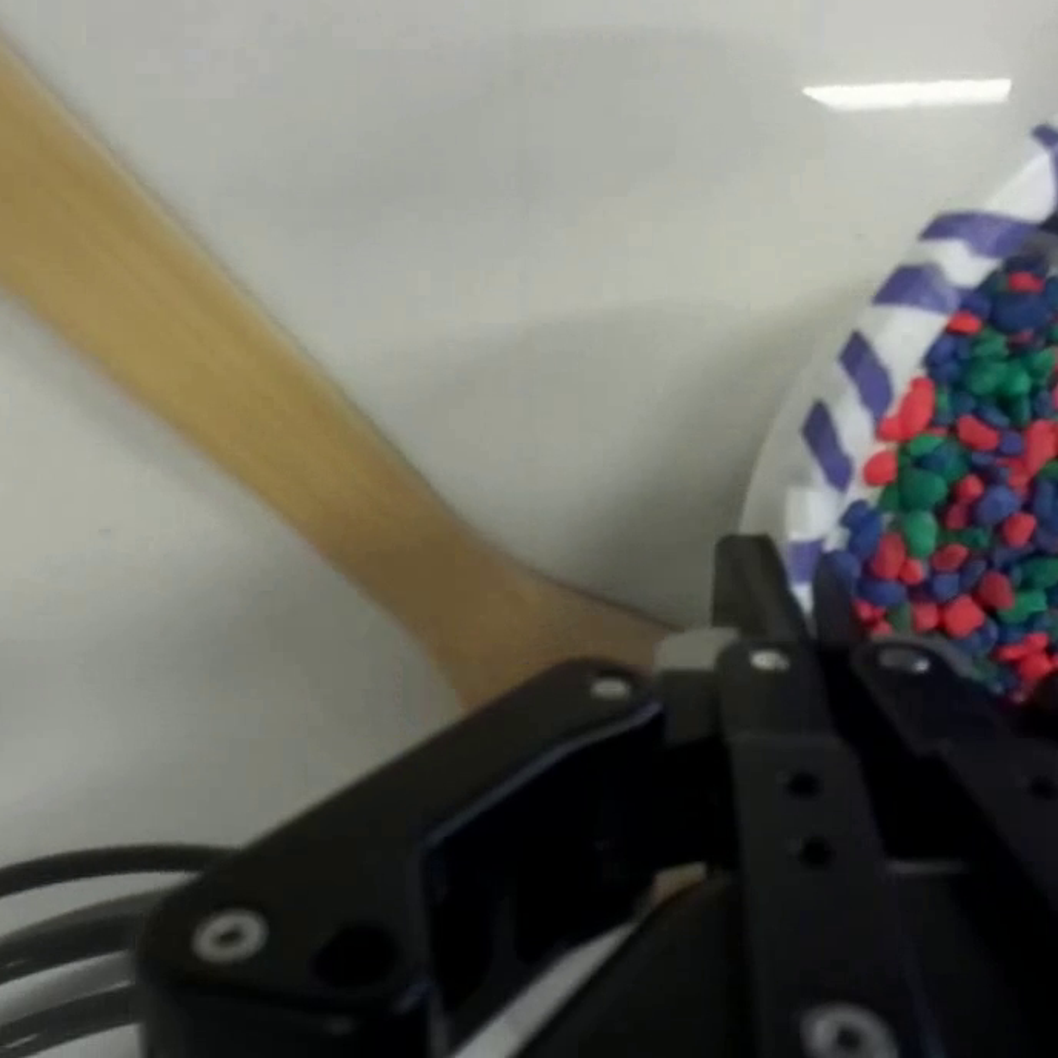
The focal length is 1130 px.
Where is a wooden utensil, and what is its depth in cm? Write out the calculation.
Position in the image: (106, 289)
Endpoints: (85, 357), (193, 235)
Span in the image = sqrt((193 - 85)**2 + (357 - 235)**2) = 163 px
Physical span ~ 2.4 cm
Distance from the camera = focal length * physical span / span in the image = 1130 * 2.4 / 163 = 16.6 cm
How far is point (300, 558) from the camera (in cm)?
20.1
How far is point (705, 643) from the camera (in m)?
0.144
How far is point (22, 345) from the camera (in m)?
0.168
